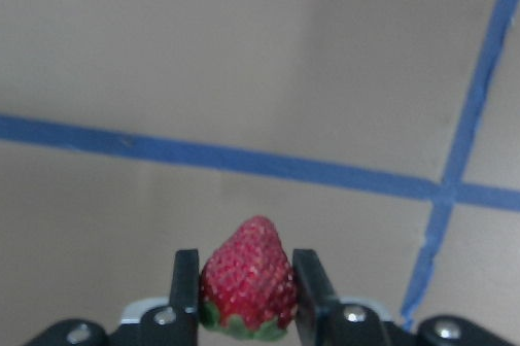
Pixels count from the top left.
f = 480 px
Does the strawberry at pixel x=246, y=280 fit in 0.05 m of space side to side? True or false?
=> True
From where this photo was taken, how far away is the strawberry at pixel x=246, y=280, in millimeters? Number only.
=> 134
